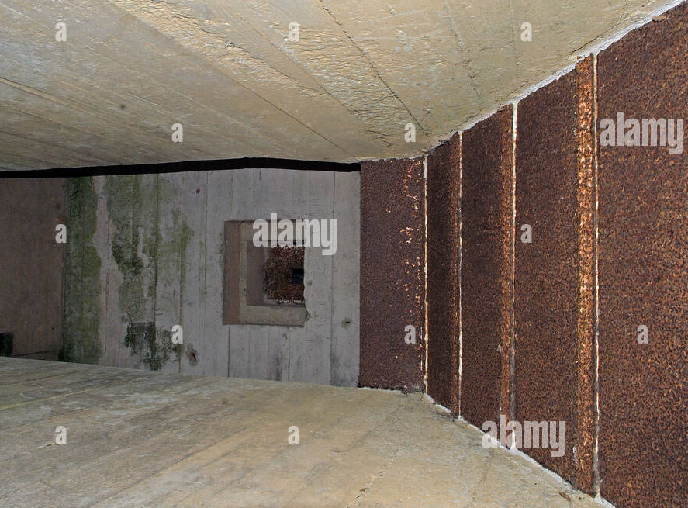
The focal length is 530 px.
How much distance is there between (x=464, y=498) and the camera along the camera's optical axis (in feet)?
6.64

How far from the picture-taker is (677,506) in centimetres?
162

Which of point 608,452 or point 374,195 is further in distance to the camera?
point 374,195

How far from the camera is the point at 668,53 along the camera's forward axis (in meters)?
1.71

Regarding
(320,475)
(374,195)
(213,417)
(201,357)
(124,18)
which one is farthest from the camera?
(201,357)

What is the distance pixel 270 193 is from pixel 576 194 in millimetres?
4014

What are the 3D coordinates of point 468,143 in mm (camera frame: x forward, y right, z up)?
(3104, 698, 624)

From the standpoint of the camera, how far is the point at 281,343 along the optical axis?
18.7 ft

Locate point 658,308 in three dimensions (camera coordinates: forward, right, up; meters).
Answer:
(1.73, 0.96, -0.17)

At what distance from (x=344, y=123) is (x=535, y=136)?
1064mm

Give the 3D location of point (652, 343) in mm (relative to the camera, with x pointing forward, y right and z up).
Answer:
(1740, 957, -284)

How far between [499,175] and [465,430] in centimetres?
138

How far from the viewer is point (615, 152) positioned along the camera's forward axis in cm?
194

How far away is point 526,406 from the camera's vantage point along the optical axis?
2470mm

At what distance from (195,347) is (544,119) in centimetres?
479

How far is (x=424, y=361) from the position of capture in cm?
377

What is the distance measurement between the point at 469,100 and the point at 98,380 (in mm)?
3265

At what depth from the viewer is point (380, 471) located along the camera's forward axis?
227 cm

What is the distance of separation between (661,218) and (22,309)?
652 cm

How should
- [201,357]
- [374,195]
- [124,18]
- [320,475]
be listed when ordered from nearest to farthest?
[124,18] → [320,475] → [374,195] → [201,357]

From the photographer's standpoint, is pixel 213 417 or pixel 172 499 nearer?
pixel 172 499

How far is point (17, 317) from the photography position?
234 inches

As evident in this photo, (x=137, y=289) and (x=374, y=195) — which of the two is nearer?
(x=374, y=195)
